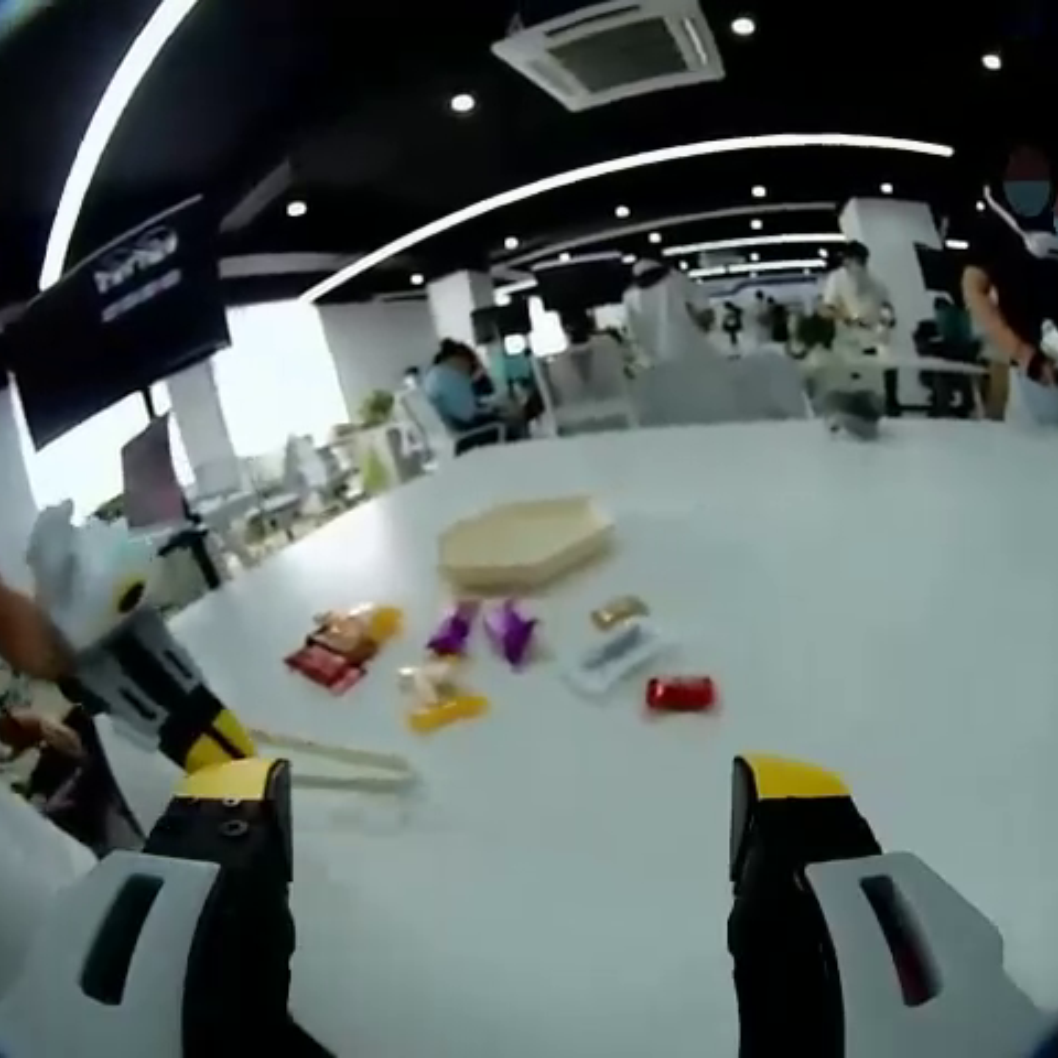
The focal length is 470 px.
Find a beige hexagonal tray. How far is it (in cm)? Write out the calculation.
Pixel: (512, 545)
Edges: (438, 554), (609, 538)
Apparent size = sqrt((609 - 438)^2 + (554 - 538)^2) = 172 px
True size ≈ 19.7 cm
Distance from the camera = focal length * true size / apparent size = 470 * 19.7 / 172 = 53.8 cm
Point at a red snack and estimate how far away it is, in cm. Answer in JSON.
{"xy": [668, 693], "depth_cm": 25.8}
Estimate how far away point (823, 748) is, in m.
0.192
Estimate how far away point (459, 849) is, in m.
0.199
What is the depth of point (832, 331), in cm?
233.3
